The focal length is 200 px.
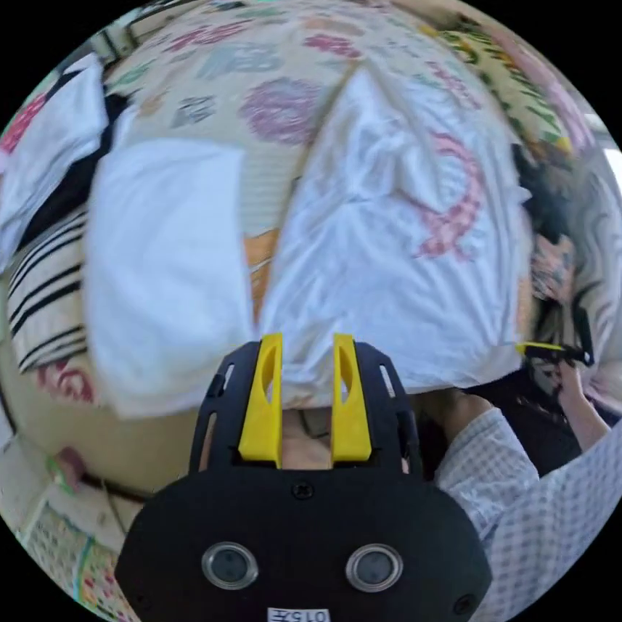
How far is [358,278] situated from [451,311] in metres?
0.241

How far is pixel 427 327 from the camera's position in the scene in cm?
38.8

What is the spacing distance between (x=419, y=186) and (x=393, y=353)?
0.339 m

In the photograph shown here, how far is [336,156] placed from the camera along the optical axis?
292 millimetres

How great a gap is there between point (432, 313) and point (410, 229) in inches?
6.85

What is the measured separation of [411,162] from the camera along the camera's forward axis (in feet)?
1.050

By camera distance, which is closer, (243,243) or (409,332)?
(243,243)

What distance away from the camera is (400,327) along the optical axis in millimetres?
377

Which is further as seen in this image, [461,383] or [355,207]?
[461,383]

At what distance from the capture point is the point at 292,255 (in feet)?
1.003

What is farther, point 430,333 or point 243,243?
point 430,333

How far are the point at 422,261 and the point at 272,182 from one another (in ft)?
0.985

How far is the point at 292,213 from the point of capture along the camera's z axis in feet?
0.968

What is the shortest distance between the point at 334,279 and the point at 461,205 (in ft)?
1.188

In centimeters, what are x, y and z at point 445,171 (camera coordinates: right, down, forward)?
(29.7, -31.8, 33.9)

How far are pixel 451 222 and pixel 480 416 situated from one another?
499 millimetres

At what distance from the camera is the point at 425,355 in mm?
396

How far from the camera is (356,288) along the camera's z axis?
34.5cm

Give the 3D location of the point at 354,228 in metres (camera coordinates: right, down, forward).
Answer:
(0.071, -0.136, 0.321)

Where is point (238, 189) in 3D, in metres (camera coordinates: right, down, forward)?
(-0.108, -0.186, 0.272)

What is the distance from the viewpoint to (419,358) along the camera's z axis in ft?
1.292
